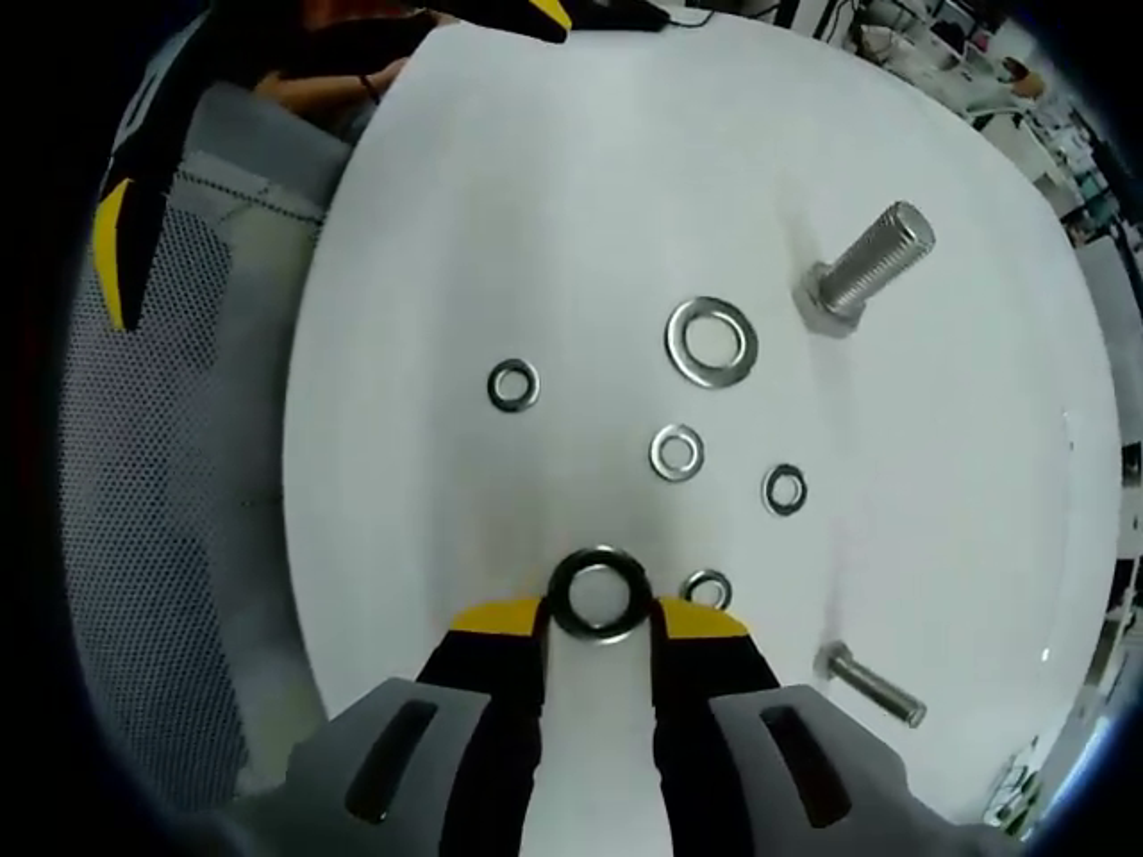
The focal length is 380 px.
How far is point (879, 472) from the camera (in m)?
0.123
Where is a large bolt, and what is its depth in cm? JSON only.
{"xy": [831, 299], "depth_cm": 11.6}
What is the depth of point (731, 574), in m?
0.121
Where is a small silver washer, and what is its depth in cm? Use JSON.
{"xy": [675, 432], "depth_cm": 12.8}
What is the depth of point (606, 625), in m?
0.121
